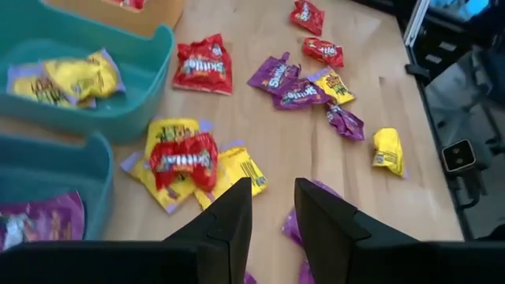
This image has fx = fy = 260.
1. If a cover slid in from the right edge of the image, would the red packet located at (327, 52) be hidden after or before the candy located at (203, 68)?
before
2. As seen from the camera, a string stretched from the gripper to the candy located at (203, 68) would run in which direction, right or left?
left
